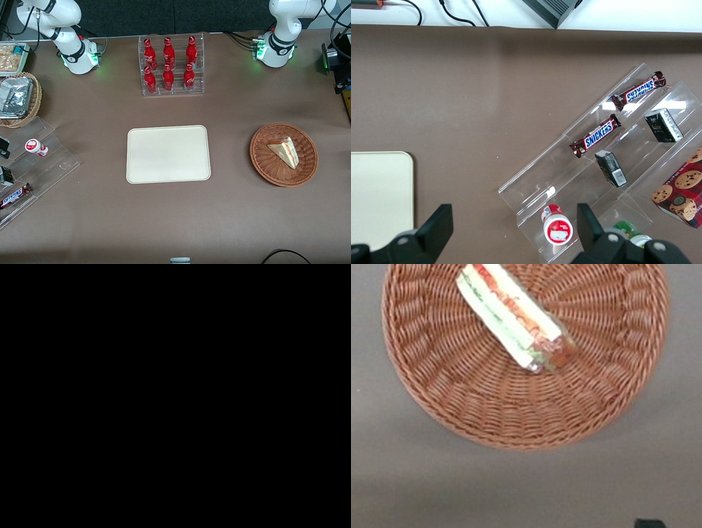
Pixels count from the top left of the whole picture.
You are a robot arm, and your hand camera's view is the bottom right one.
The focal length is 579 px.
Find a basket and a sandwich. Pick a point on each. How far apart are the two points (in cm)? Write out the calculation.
Basket: pixel (426, 297), depth ~ 63.3 cm
Sandwich: pixel (510, 311), depth ~ 56.6 cm
Offset across the image ~ 9.5 cm
Depth offset = 63.3 - 56.6 = 6.7 cm
Distance = sqrt(offset across the image**2 + depth offset**2) = sqrt(9.5**2 + 6.7**2) = 11.6 cm
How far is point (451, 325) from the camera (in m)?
0.642
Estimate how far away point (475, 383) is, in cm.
64.8
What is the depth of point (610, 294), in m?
0.630
